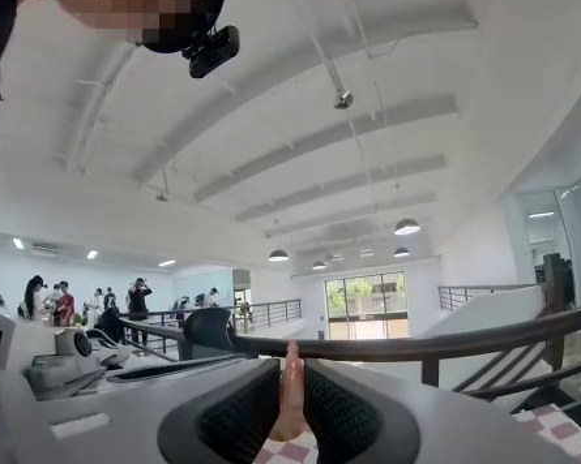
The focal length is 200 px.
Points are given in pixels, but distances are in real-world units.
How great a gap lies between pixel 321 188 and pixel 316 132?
57.91 inches

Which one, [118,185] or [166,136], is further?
[118,185]

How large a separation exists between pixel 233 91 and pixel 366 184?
116.36 inches

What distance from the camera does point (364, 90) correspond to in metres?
2.30

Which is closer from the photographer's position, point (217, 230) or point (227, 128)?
point (227, 128)

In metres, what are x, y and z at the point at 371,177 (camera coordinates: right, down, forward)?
(1.647, -1.140, 3.902)

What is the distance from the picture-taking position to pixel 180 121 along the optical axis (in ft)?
7.98

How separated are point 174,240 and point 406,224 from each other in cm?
466.0

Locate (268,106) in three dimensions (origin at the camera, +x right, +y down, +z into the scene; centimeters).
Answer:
(-29.2, -170.1, 248.6)

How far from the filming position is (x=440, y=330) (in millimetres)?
1502

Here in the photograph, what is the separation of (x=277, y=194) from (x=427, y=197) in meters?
3.57

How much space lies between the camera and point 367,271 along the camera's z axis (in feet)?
17.42

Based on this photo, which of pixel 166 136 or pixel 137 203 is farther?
pixel 137 203

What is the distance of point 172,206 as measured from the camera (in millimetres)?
4052

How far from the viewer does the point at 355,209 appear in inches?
196.41

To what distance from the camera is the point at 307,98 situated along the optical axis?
2.43m

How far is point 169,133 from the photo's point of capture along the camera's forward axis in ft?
8.42

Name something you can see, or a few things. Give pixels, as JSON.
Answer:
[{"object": "shrimp", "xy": [290, 403]}]
